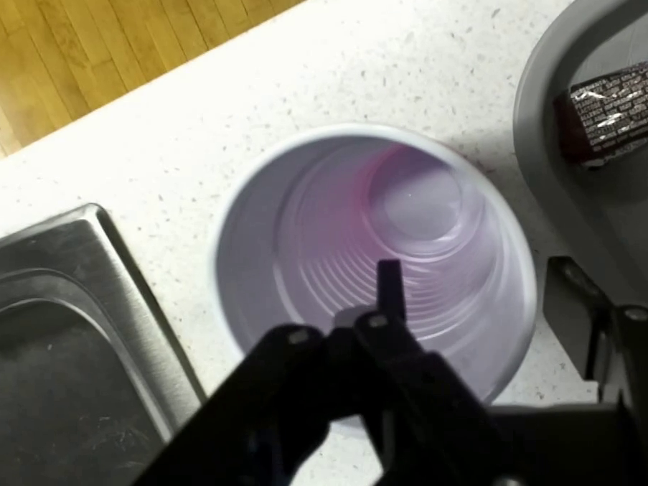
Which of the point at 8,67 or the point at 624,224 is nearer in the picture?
the point at 624,224

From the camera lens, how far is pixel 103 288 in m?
0.309

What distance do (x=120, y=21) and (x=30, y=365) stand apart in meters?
1.047

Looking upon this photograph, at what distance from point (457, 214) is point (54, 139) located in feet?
0.710

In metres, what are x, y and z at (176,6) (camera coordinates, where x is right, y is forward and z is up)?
(-0.309, 1.151, 0.500)

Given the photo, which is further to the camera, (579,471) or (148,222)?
(148,222)

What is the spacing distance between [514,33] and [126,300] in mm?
242

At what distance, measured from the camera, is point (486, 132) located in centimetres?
22.8

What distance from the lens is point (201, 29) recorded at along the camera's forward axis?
114.7cm

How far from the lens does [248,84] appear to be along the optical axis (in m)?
0.255

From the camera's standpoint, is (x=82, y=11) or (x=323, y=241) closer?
(x=323, y=241)

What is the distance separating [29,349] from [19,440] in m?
0.074

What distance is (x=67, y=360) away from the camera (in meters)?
0.338

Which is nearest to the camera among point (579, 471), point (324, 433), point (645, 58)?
point (579, 471)

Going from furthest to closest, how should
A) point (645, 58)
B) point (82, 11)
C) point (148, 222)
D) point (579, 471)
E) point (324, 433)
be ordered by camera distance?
point (82, 11)
point (148, 222)
point (645, 58)
point (324, 433)
point (579, 471)

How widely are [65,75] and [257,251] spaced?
128.8cm

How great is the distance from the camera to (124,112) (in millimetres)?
279

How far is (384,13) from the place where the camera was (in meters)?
0.227

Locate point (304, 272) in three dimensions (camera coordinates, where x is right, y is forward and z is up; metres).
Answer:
(-0.007, 0.202, -0.011)

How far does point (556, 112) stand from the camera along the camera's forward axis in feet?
0.691

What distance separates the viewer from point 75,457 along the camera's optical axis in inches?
14.24

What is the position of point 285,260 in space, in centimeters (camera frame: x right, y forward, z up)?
(-1.4, 19.7, -0.7)

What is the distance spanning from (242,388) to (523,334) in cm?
8.8
